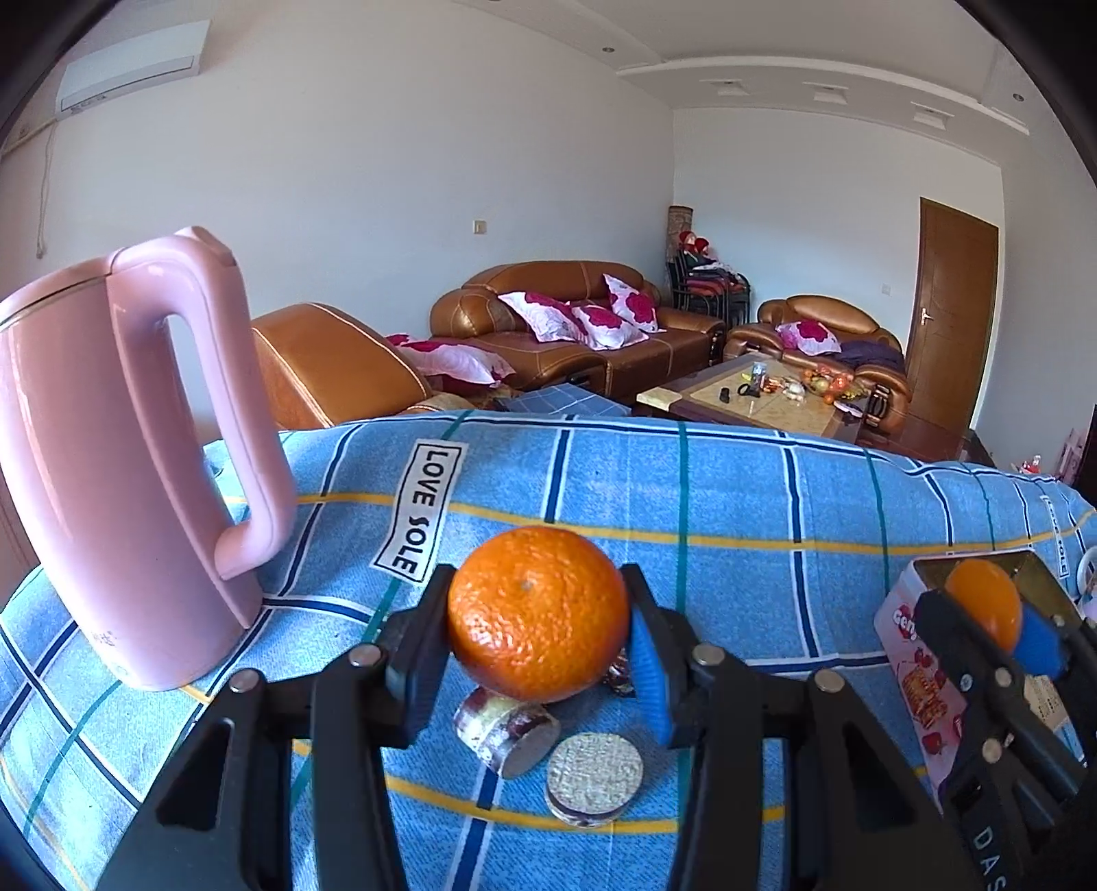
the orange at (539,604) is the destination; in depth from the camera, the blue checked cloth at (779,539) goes closer
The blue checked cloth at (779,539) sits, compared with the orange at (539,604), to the right in the photo.
